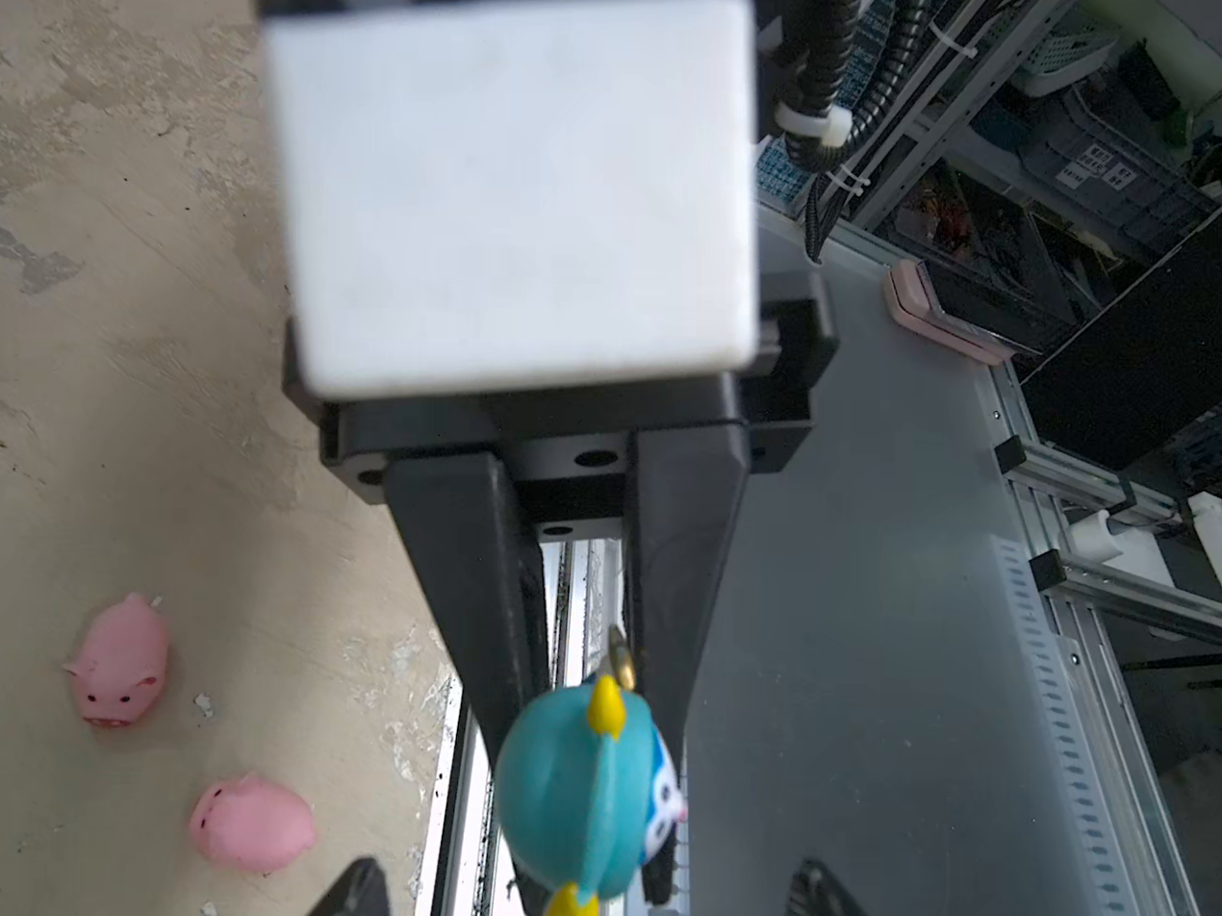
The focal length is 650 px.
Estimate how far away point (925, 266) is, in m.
0.69
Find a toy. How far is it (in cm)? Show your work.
Pixel: (589, 809)
Edge pixels: (500, 827), (671, 760)
Span in pixels = √((671 - 500)² + (827 - 760)²) = 184 px
True span ≈ 2.7 cm
Distance from the camera = focal length · true span / span in pixels = 650 · 2.7 / 184 = 9.5 cm
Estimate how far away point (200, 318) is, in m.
0.37
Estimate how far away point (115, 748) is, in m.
0.28
